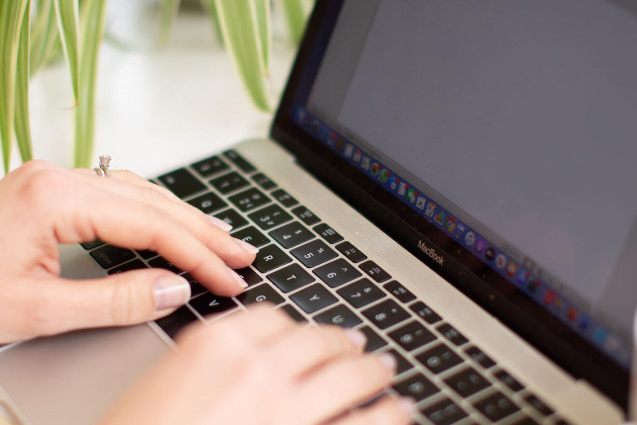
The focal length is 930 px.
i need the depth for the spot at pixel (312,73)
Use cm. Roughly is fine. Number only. 53
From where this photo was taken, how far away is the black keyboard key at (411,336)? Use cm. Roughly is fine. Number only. 43
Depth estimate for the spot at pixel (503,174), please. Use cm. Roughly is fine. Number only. 44
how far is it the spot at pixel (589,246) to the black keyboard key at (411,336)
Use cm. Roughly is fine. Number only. 9
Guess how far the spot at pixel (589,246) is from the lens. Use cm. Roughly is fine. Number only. 41
